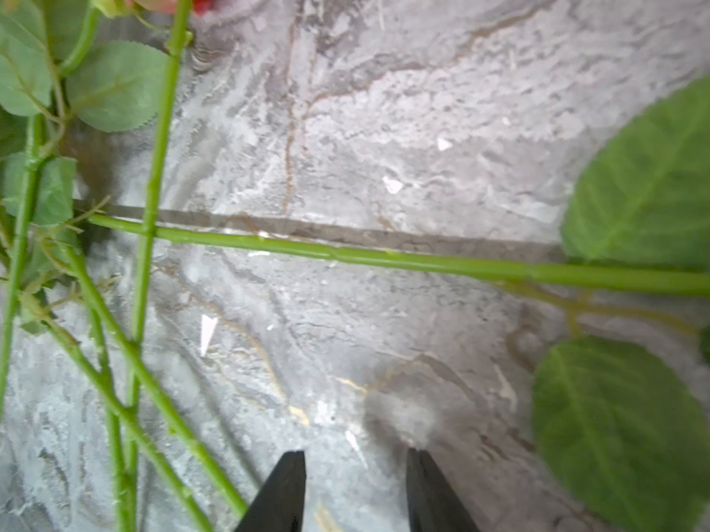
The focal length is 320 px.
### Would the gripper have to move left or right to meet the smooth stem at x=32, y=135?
left

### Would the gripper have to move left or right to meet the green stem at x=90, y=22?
left

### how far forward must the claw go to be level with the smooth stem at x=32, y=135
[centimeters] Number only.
10

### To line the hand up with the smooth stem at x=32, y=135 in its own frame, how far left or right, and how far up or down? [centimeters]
left by 15 and up by 8

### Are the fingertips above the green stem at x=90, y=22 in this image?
no

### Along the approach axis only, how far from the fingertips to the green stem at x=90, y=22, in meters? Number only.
0.10

